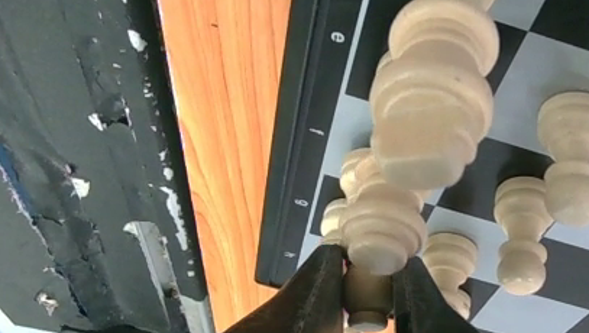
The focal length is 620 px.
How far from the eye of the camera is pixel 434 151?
74mm

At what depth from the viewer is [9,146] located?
23.2 cm

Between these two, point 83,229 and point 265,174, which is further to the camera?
point 83,229

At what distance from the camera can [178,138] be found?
0.689 feet

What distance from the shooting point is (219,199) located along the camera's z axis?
224 mm

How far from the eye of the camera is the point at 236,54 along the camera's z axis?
0.550ft

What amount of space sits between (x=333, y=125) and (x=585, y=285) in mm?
95

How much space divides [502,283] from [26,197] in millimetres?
189

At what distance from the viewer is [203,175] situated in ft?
0.708

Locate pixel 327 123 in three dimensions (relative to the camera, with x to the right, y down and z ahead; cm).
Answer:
(0.9, -1.0, 15.4)

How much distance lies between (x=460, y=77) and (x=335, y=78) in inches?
2.68

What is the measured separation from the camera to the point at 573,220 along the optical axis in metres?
0.114

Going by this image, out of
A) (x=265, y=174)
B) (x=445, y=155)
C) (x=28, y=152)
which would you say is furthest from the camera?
(x=28, y=152)

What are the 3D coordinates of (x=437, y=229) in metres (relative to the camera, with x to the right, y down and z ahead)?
(0.042, 0.018, 0.175)

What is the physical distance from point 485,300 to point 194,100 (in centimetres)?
11.3

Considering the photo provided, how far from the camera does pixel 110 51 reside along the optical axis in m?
0.181

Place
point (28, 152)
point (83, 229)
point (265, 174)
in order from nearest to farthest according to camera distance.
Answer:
1. point (265, 174)
2. point (28, 152)
3. point (83, 229)

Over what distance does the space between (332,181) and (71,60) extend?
0.270 feet

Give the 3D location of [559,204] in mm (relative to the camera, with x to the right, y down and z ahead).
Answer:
(51, 7, 114)

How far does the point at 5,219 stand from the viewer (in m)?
0.271

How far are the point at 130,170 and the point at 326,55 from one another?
0.111 m

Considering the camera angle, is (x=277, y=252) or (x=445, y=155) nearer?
(x=445, y=155)
